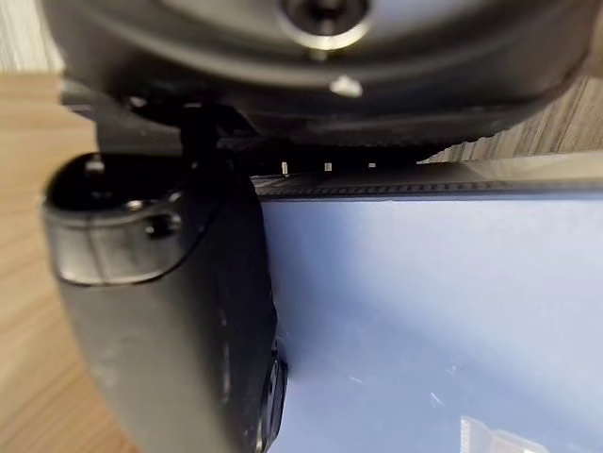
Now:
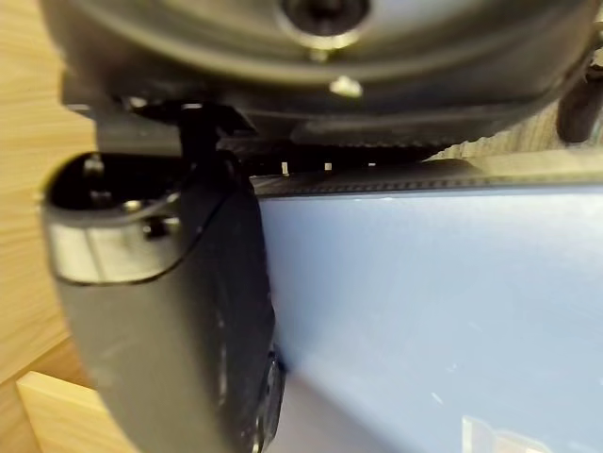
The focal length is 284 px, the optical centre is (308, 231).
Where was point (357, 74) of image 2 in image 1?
moved
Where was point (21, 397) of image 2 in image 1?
hidden
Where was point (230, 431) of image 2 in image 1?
on the gripper
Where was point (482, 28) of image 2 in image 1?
on the gripper
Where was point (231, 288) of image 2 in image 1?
on the gripper
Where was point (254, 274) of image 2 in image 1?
on the gripper
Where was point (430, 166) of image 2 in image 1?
on the gripper
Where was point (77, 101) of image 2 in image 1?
on the gripper
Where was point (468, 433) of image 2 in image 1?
moved
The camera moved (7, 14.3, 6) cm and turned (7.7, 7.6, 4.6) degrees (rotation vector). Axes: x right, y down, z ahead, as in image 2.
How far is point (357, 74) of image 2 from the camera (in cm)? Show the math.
Match in image 1: it moved, so can't triangulate
Depth by eye ~ 4.4 cm
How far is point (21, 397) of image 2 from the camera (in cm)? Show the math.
Match in image 1: hidden, so can't triangulate
Depth by eye ~ 31.8 cm
